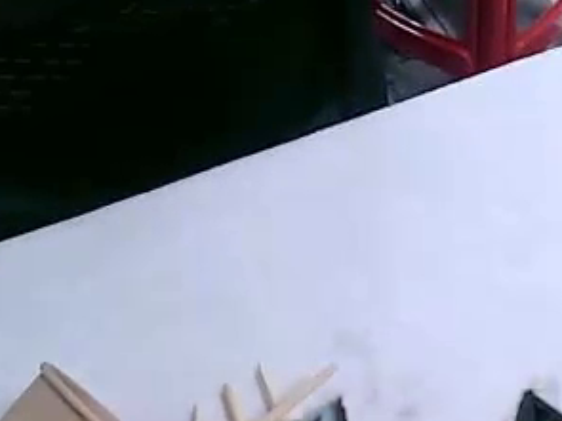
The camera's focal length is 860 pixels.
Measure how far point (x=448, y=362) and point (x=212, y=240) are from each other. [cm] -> It's about 12.3 centimeters.
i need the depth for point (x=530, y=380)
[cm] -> 36.1 centimeters, roughly.
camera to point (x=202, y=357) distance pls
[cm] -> It's roughly 38.2 centimeters from the lens.
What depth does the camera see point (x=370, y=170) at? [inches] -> Somewhere near 16.4 inches.
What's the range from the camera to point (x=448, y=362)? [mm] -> It's about 368 millimeters away.
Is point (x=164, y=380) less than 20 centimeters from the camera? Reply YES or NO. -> NO.
